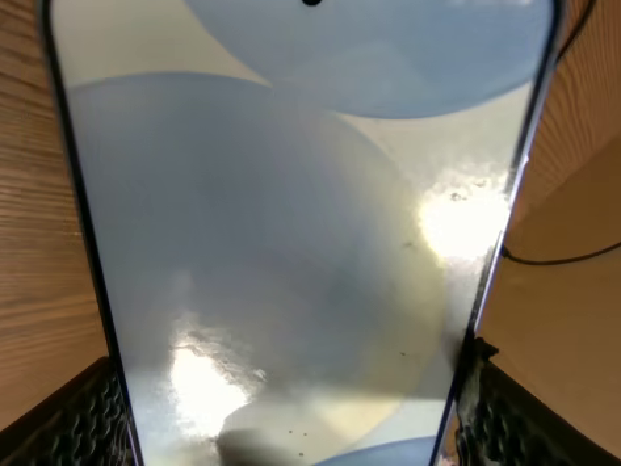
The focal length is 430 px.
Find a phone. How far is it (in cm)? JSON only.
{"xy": [297, 126], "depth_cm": 6.4}
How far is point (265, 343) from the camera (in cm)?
8.6
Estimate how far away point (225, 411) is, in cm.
9.5
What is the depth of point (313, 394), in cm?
9.3
